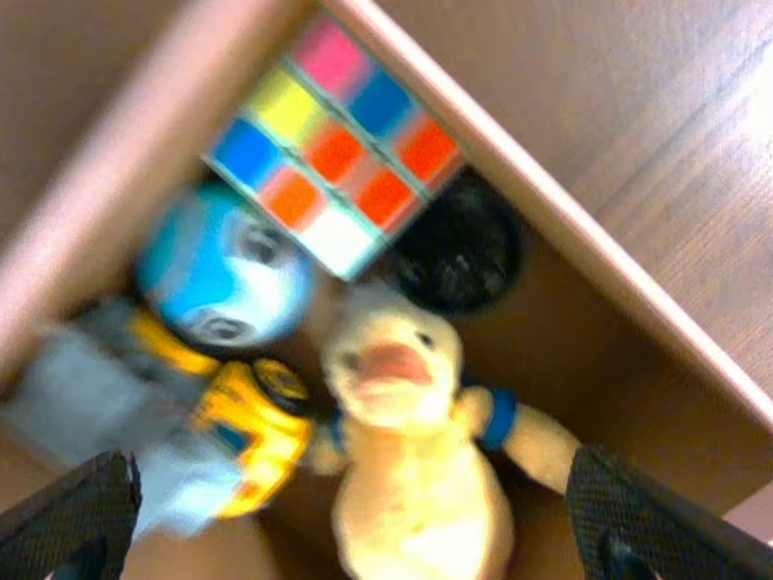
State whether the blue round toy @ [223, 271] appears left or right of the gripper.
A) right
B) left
B
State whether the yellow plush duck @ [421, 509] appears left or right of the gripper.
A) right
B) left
A
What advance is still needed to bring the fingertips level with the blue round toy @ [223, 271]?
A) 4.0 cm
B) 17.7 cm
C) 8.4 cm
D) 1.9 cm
C
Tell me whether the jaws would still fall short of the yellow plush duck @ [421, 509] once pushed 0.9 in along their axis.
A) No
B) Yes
B
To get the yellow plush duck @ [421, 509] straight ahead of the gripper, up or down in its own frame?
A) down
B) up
A
